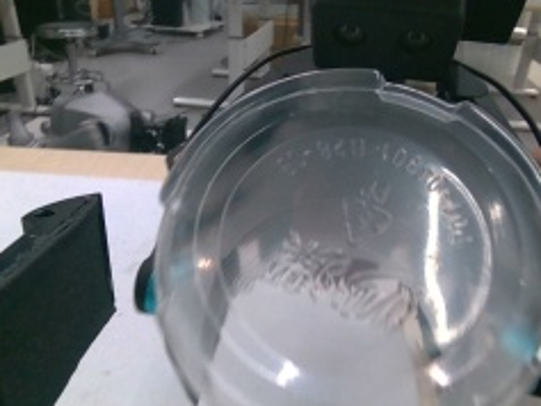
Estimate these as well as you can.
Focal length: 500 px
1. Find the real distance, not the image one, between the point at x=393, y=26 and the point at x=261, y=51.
Somewhere around 114.4 inches.
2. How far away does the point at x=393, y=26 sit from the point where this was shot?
About 5.9 inches from the camera.
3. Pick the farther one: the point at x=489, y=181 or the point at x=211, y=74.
The point at x=211, y=74.
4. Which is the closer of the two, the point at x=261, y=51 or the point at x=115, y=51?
The point at x=261, y=51 is the nearer one.
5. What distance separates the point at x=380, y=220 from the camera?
That's 3.0 inches.
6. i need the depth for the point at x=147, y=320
13.9 inches from the camera.
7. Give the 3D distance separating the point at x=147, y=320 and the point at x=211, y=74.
123.0 inches
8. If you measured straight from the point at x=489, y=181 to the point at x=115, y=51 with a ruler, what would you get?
Estimated: 161.6 inches.
